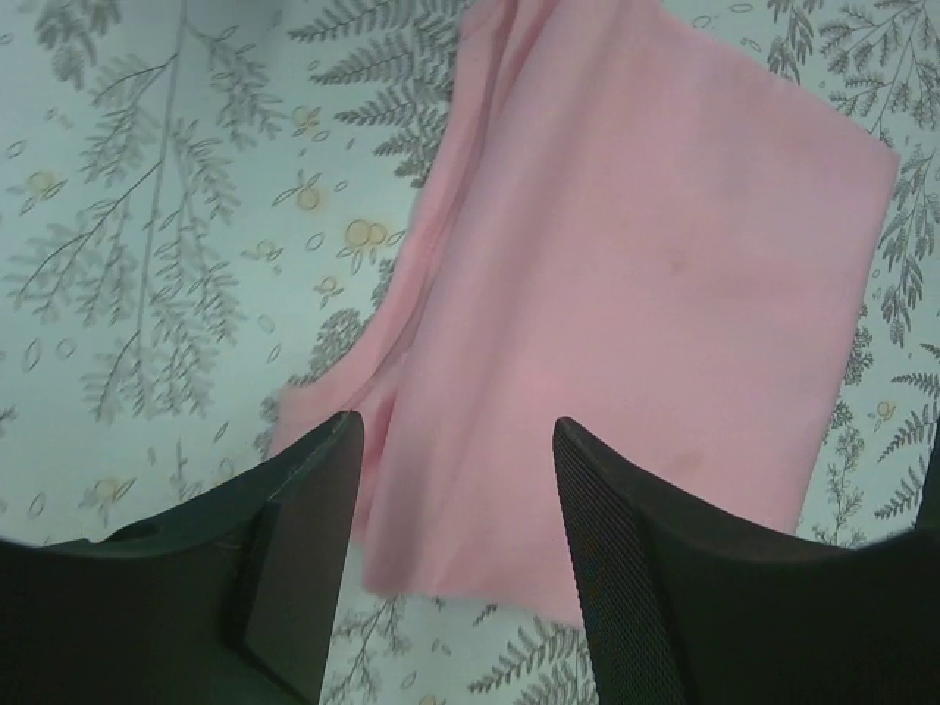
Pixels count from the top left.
Tell me if the tool tip is pointed at the pink cloth at (638, 253) with no more than 3.3 cm of miss. (Y/N)
N
Measured only along the gripper's pointing direction, how far away from the fingertips is the pink cloth at (638, 253)?
10.3 cm
